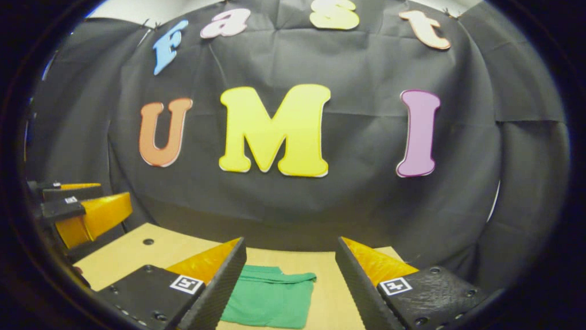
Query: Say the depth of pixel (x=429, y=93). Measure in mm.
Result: Approximately 433 mm.
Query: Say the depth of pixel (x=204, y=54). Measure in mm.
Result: Approximately 560 mm.
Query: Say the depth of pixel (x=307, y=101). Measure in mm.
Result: Approximately 517 mm.
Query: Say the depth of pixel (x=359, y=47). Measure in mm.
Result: Approximately 501 mm.
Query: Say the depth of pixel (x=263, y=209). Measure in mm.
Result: Approximately 555 mm.
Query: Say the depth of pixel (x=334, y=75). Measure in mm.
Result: Approximately 509 mm.
